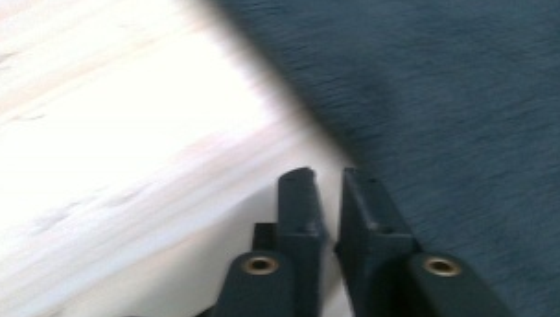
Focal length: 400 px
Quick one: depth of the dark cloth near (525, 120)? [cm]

Approx. 11.3 centimetres

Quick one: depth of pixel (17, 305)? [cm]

Approx. 10.0 centimetres

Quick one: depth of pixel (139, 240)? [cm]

Approx. 10.9 centimetres

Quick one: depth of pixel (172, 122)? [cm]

Approx. 12.5 centimetres

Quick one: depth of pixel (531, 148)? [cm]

Approx. 10.8 centimetres

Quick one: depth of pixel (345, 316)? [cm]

Approx. 9.3 centimetres

